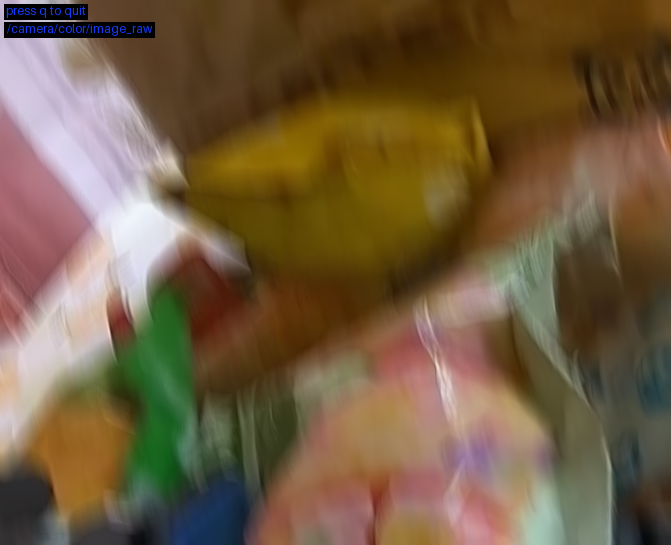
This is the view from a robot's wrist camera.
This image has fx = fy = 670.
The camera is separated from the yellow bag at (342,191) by 0.237 m.
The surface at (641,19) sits 0.237 m from the camera.
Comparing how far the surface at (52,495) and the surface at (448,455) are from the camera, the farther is the surface at (52,495).
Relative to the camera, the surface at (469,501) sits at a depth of 0.098 m.
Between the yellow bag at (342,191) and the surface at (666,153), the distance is 0.118 m.
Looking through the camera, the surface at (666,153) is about 0.221 m away.
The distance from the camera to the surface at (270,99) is 0.318 m.
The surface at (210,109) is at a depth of 0.332 m.
